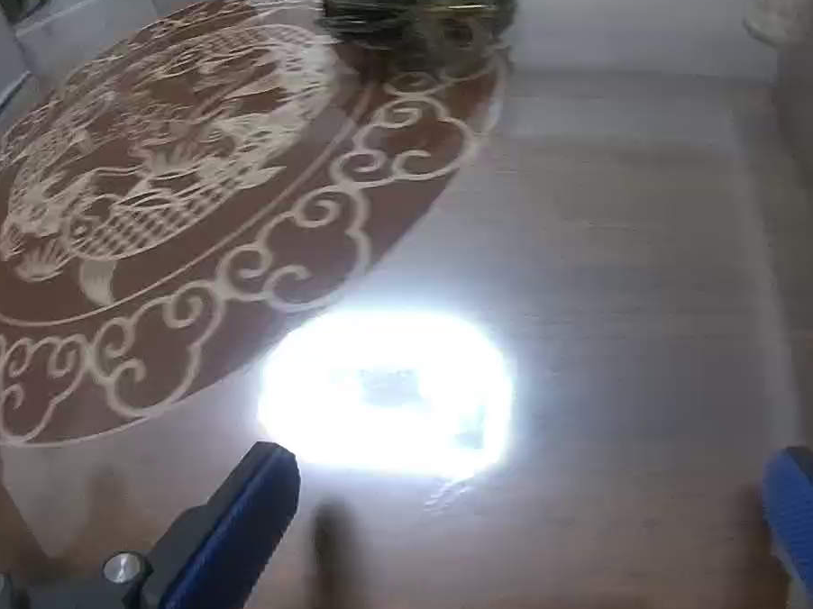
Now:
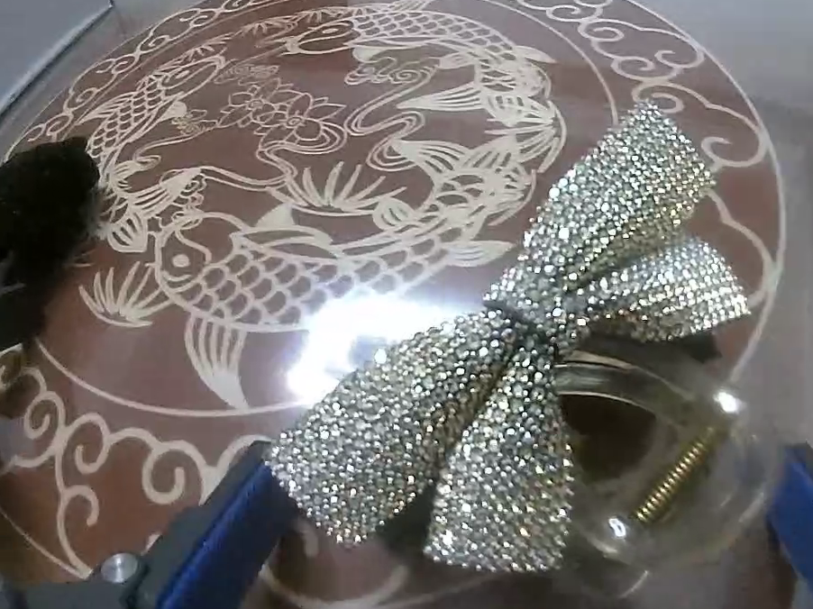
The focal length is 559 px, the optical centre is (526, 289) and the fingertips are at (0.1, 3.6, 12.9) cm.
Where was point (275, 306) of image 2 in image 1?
[134, 239]
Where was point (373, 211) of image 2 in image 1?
[199, 169]
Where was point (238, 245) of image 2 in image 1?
[115, 210]
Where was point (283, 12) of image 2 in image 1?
[160, 48]
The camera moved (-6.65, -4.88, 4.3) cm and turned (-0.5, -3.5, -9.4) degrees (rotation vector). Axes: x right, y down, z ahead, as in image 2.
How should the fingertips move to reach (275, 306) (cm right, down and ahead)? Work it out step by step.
Same point in image 1: (134, 239)
Lens distortion: too large to triangulate
Estimated depth ≈ 14.1 cm
Right of the camera ≈ -6.8 cm
Down from the camera ≈ 0.5 cm
From the fingertips = (right, down, depth) - fingertips = (-6.8, 0.5, 14.1) - (0.1, 3.6, 12.9) = (-6.9, -3.1, 1.2) cm
Between the fingers? no
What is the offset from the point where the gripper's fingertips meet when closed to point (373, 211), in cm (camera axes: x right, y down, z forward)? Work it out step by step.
Same point in image 1: (199, 169)
Lens distortion: too large to triangulate
Estimated depth ≈ 16.2 cm
Right of the camera ≈ -4.6 cm
Down from the camera ≈ -2.4 cm
From the fingertips = (right, down, depth) - fingertips = (-4.6, -2.4, 16.2) - (0.1, 3.6, 12.9) = (-4.7, -6.0, 3.3) cm
Between the fingers? no
